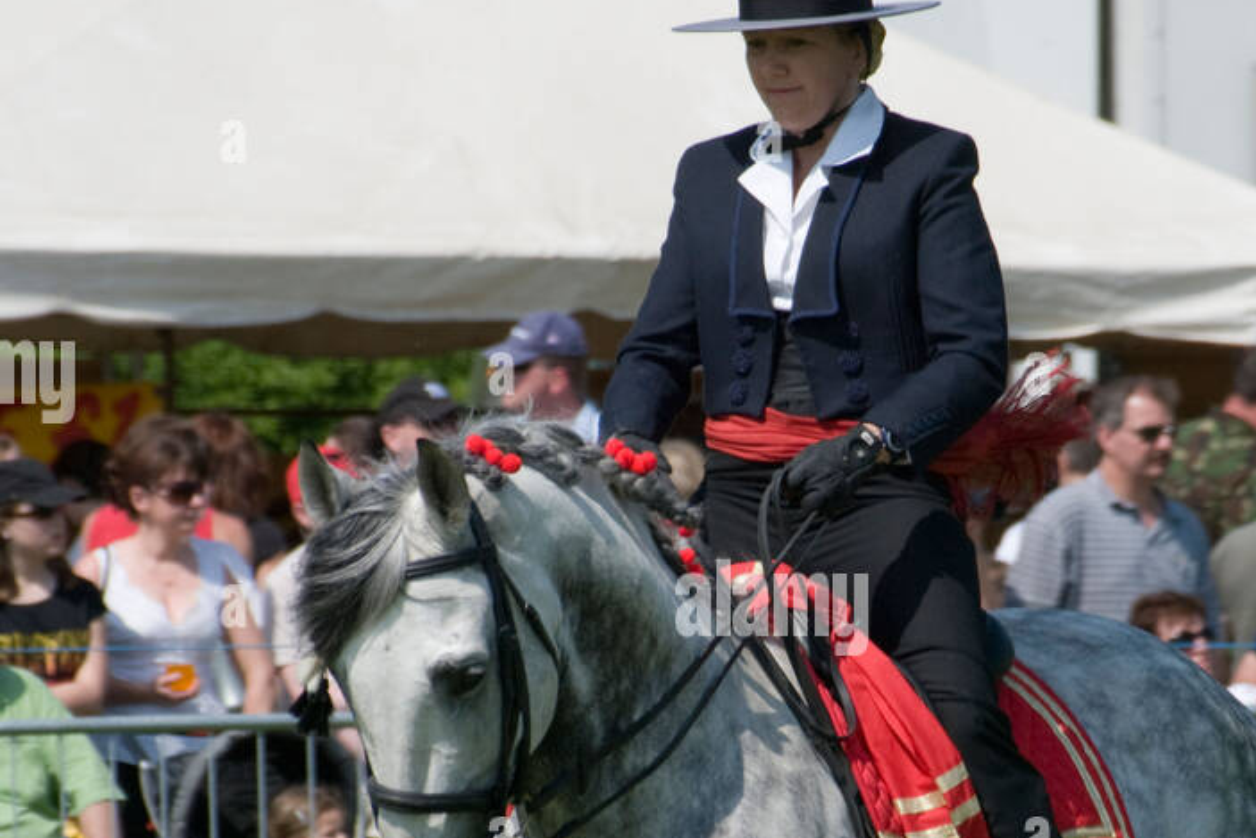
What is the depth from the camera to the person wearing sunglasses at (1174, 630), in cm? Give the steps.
Edges: (1131, 609), (1215, 663)
True size across the line of sight ≈ 34.2 cm
Size in pixels = sqrt((1215 - 1131)^2 + (663 - 609)^2) = 100 px
Focal length ≈ 3640 px
Distance from the camera = focal length * true size / size in pixels = 3640 * 34.2 / 100 = 1244.9 cm
